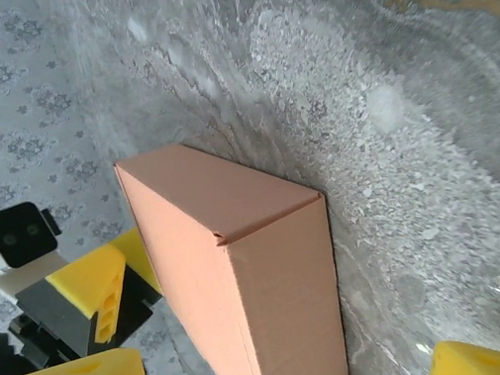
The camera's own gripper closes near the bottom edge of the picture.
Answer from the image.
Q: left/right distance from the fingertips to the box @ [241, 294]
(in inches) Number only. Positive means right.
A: -0.5
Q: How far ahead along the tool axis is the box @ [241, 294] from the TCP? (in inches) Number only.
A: 1.2
